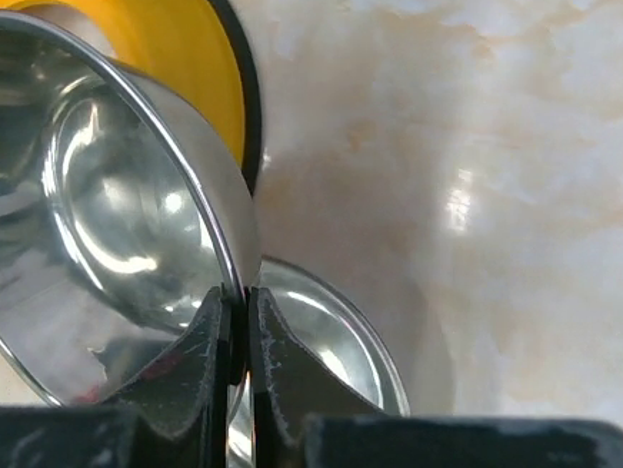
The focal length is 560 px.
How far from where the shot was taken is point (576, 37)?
21.5 cm

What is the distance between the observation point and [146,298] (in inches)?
8.15

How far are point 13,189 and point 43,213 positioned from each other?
14 millimetres

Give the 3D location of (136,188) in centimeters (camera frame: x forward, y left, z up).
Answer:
(19.1, 6.1, 1.6)

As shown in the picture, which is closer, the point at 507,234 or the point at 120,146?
the point at 120,146

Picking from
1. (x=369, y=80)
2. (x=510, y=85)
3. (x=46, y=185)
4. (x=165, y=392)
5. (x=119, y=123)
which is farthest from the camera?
(x=369, y=80)

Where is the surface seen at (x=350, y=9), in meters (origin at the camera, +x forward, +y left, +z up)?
(0.245, -0.017, 0.098)

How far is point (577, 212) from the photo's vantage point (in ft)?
0.718

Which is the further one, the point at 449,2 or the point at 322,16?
the point at 322,16

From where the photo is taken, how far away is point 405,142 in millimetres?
241

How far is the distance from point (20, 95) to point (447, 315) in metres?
0.184

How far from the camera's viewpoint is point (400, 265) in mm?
245

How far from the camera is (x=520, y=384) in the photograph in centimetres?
23.0

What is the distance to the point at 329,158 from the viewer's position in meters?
0.254

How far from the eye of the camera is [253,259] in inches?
5.97

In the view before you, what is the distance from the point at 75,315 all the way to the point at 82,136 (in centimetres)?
6.7

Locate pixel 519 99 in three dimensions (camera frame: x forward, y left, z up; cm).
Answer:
(22.4, -8.0, 5.2)

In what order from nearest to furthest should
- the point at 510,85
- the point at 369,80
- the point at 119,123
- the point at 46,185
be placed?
the point at 119,123, the point at 46,185, the point at 510,85, the point at 369,80

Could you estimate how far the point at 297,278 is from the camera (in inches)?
9.57

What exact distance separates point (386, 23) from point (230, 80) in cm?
7.5

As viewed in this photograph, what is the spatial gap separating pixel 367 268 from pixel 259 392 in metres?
0.171

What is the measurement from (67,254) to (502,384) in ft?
0.591

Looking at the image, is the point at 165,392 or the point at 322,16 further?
the point at 322,16
